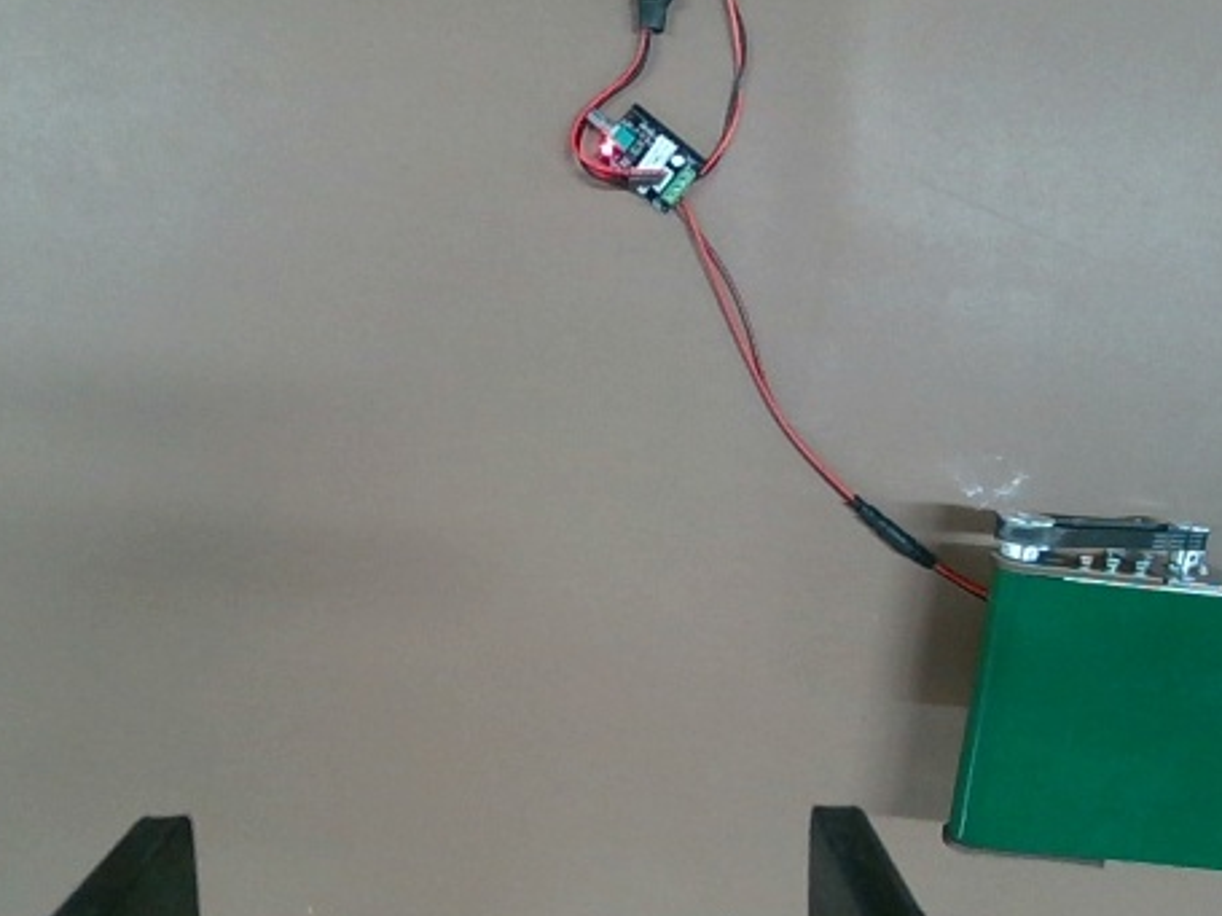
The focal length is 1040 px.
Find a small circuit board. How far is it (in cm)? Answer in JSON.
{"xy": [640, 146], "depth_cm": 54.4}
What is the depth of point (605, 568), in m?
0.590
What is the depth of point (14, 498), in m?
0.586
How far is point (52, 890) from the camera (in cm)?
62.3
